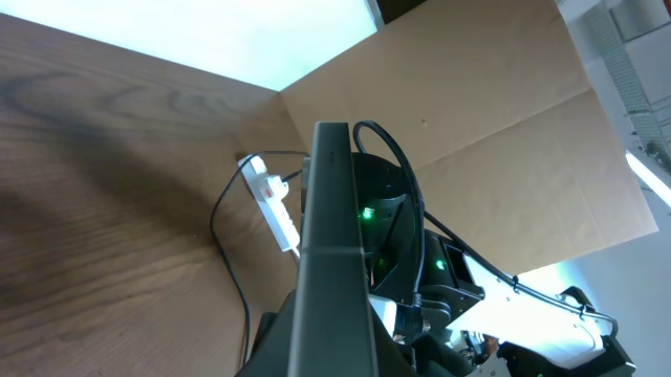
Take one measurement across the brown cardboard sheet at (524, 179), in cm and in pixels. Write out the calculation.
Physical size ~ 39.2 cm
Opposite edges: (502, 130), (561, 259)
Size in the image = sqrt((561 - 502)**2 + (259 - 130)**2) = 142 px
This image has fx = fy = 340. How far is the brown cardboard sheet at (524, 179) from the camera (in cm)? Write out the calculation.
Depth = focal length * physical size / size in the image = 340 * 39.2 / 142 = 93.9 cm
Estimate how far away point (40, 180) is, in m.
0.33
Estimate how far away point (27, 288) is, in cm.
28.7
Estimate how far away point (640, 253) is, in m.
2.82
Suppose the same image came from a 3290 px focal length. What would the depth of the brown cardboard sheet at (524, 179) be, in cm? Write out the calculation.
Depth = focal length * physical size / size in the image = 3290 * 39.2 / 142 = 908.2 cm
